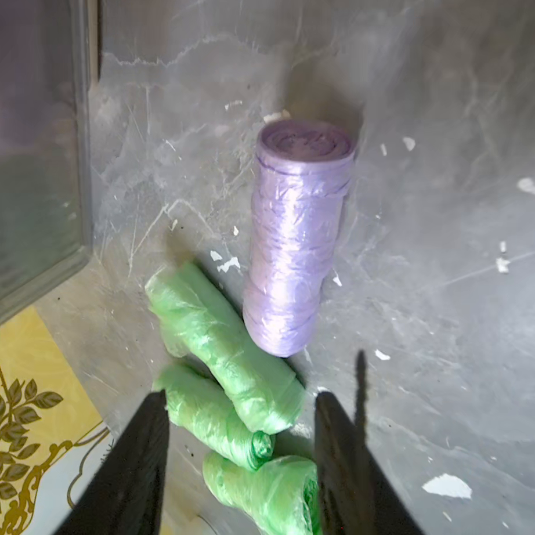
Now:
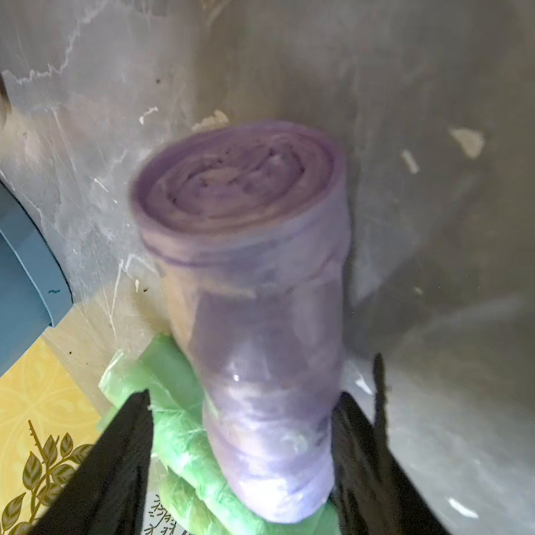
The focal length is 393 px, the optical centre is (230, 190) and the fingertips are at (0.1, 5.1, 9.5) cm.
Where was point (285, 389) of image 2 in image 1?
[310, 250]
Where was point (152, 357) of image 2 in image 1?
[184, 272]
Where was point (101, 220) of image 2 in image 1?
[159, 172]
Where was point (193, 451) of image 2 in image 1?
[211, 335]
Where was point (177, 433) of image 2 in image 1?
[200, 322]
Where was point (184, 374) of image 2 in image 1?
[206, 286]
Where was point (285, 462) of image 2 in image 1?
[295, 304]
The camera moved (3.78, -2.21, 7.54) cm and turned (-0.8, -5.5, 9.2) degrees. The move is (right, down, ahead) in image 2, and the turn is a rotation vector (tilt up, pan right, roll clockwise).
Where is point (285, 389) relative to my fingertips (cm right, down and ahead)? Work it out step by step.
Same point in image 1: (310, 250)
Lens distortion: small
With the camera's turn undone = (310, 250) rotated by (0.8, 5.5, -9.2) degrees = (358, 229)
Disparity in y = 229 - 389 = -160 px
Pixels from centre = 229 - 190 = 39 px
Depth = (focal length · move down - pixels from centre · move ahead) / disparity = (393 · (-2.21) - 39 · 7.54) / (-160) = (-868.53 - 294.06) / (-160) = -1162.59 / (-160) = 7.3 cm
Right of the camera ≈ 1.0 cm
Down from the camera ≈ 3.4 cm
Offset = (right, down, depth) - fingertips = (1.0, 3.4, 7.3) - (0.1, 5.1, 9.5) = (0.9, -1.7, -2.2) cm
Would closing now pinch that exact spot? no
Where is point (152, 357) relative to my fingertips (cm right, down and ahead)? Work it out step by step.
Same point in image 1: (184, 272)
Lens distortion: small
With the camera's turn undone = (184, 272) rotated by (0.8, 5.5, -9.2) degrees = (235, 269)
Disparity in y = 269 - 357 = -88 px
Pixels from centre = 269 - 190 = 79 px
Depth = (focal length · move down - pixels from centre · move ahead) / disparity = (393 · (-2.21) - 79 · 7.54) / (-88) = (-868.53 - 595.66) / (-88) = -1464.19 / (-88) = 16.6 cm
Right of the camera ≈ -3.3 cm
Down from the camera ≈ 6.6 cm
Offset = (right, down, depth) - fingertips = (-3.3, 6.6, 16.6) - (0.1, 5.1, 9.5) = (-3.4, 1.5, 7.1) cm
Would closing now pinch that exact spot? no
